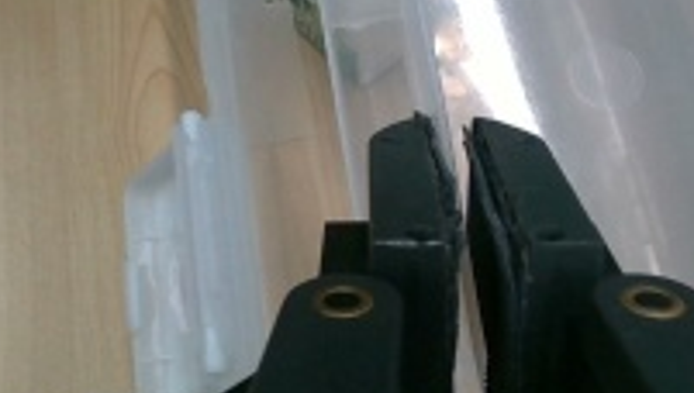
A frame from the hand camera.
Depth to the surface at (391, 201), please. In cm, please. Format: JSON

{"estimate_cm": 8.8}

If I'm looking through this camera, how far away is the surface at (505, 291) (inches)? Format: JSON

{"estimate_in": 3.2}

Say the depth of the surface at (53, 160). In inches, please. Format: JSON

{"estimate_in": 11.2}

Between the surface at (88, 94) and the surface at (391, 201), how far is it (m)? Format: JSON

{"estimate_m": 0.233}

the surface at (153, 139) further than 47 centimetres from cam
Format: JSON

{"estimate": false}

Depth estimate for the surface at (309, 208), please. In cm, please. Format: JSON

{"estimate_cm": 27.6}

